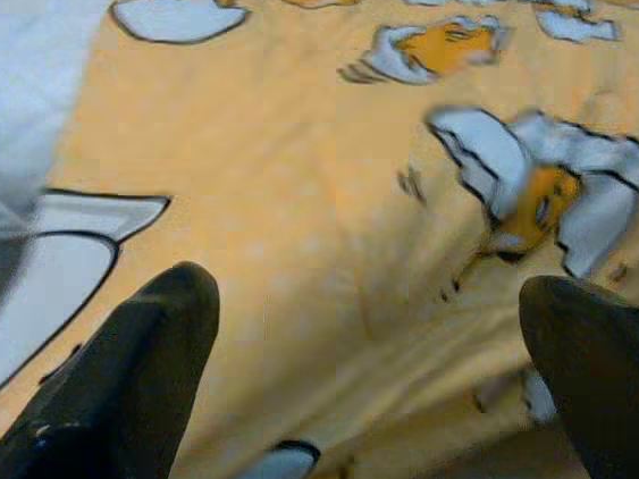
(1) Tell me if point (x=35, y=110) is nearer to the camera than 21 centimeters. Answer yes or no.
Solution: No.
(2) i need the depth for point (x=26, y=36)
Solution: 45.7 centimeters.
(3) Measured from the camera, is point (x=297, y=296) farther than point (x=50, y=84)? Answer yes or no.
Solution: No.
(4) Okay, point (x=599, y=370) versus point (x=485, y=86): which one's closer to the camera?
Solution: Point (x=599, y=370).
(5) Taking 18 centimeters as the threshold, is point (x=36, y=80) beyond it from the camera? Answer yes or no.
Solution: Yes.
